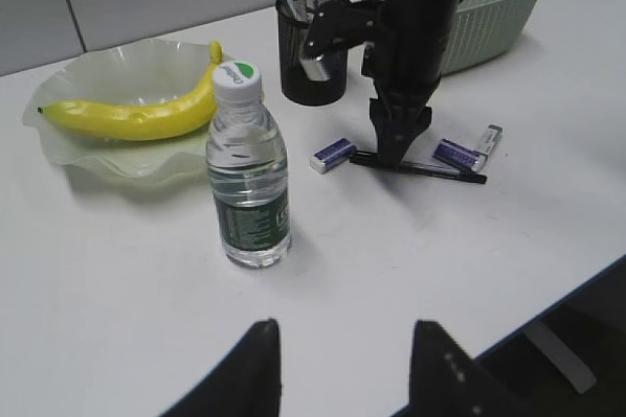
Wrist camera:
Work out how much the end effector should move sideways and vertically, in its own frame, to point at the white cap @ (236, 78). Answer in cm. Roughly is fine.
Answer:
left: 7; up: 4
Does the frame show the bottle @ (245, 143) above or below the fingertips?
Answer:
above
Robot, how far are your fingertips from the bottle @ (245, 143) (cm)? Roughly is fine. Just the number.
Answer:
25
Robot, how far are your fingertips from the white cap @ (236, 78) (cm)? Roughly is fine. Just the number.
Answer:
25
